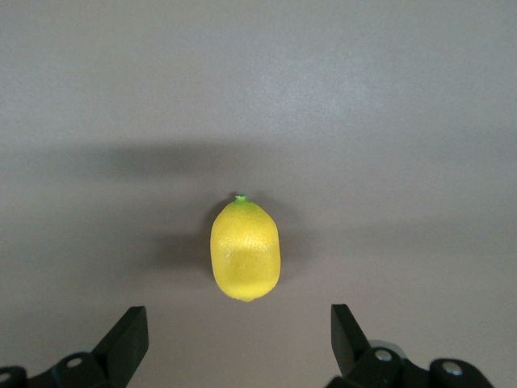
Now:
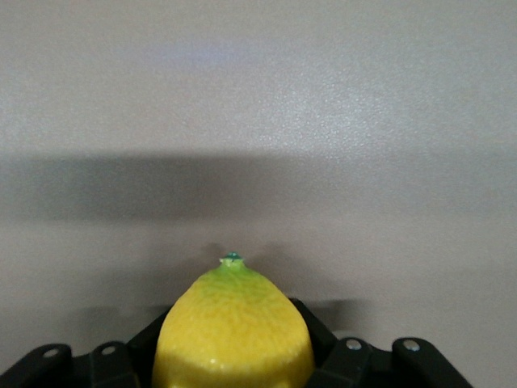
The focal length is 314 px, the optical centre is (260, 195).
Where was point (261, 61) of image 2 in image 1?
[255, 103]
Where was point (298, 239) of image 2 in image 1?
[276, 189]
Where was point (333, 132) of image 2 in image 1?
[291, 136]
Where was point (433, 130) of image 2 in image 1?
[341, 133]
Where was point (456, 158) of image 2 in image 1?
[353, 146]
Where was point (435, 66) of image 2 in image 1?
[340, 102]
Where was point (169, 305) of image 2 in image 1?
[214, 223]
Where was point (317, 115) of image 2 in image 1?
[284, 128]
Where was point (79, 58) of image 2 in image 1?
[169, 105]
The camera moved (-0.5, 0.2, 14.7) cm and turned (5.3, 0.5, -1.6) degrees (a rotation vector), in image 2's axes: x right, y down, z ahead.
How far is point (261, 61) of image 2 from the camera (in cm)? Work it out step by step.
In image 1: (255, 103)
Lens distortion: small
Without the rotation = (255, 103) rotated by (-5.3, -0.5, 1.6) degrees = (255, 134)
Shift in y = 134 - 61 = 73 px
Pixels from centre = 134 - 195 = -61 px
Depth = (focal length × move down - pixels from centre × move ahead) / shift = (314 × 0.2 - (-61) × 14.7) / 73 = (62.8 - (-896.7)) / 73 = 959.5 / 73 = 13.1 cm
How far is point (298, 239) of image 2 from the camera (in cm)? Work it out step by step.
In image 1: (276, 189)
Lens distortion: small
Without the rotation = (276, 189) rotated by (-5.3, -0.5, 1.6) degrees = (273, 218)
Shift in x = 273 - 298 = -25 px
Pixels from centre = 273 - 260 = 13 px
Depth = (focal length × move right - pixels from centre × move ahead) / shift = (314 × (-0.5) - 13 × 14.7) / (-25) = (-157 - 191.1) / (-25) = -348.1 / (-25) = 13.9 cm
